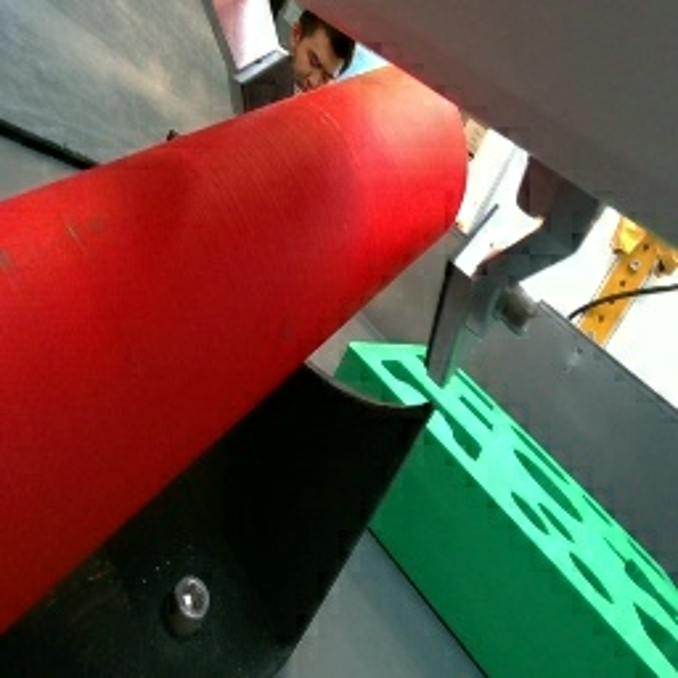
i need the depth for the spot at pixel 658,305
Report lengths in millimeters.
542
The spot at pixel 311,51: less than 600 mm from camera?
no
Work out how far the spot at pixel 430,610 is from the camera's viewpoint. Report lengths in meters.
0.191
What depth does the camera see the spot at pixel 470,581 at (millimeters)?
184
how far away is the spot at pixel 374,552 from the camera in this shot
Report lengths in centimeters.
19.5
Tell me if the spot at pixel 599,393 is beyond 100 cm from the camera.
no
